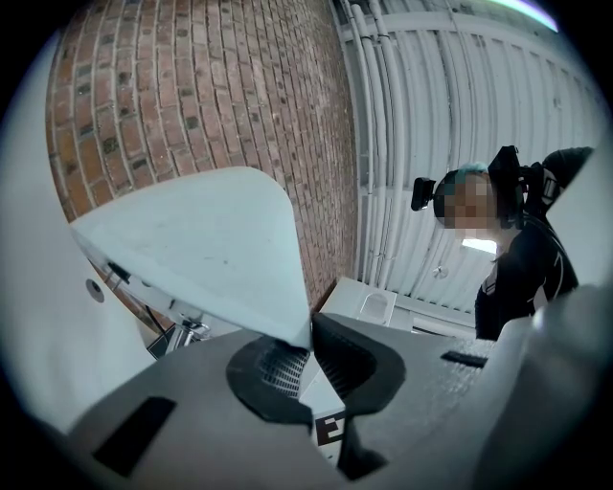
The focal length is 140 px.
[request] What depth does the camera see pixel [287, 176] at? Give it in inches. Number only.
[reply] 25.3
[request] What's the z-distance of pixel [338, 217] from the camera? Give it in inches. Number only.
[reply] 47.6
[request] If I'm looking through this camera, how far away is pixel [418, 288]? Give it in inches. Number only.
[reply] 81.1
